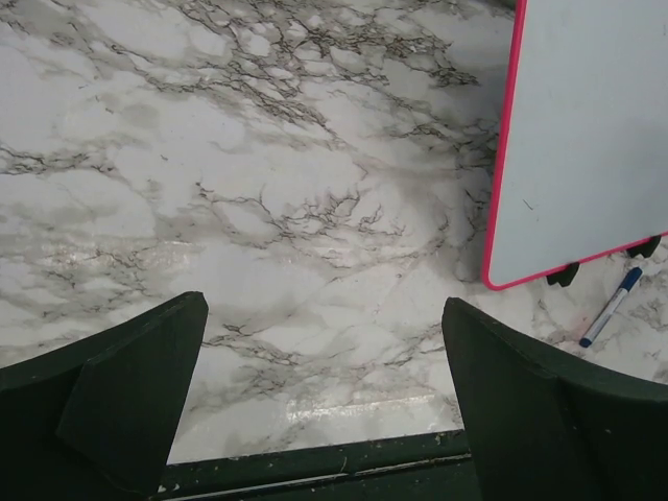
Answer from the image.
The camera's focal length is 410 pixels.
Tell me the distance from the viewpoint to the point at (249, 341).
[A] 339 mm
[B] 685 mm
A
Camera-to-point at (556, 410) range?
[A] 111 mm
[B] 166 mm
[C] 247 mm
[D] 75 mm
D
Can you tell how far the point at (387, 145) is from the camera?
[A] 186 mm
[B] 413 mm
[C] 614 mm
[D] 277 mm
B
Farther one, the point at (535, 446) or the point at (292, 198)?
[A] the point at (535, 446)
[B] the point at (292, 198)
B
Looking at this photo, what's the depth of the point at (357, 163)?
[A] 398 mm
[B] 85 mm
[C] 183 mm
A
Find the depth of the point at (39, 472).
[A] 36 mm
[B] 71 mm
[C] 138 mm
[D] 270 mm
B
